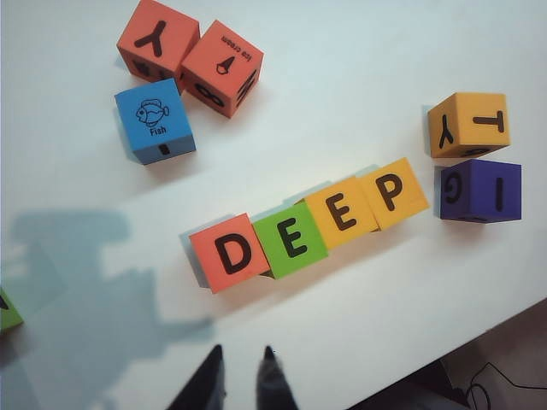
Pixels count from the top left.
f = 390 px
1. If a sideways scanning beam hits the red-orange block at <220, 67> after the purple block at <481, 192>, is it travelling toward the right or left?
left
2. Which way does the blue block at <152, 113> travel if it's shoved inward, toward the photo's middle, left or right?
right
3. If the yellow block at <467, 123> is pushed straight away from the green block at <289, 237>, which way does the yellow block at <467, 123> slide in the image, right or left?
right
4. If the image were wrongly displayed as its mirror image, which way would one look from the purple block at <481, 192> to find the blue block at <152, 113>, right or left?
right
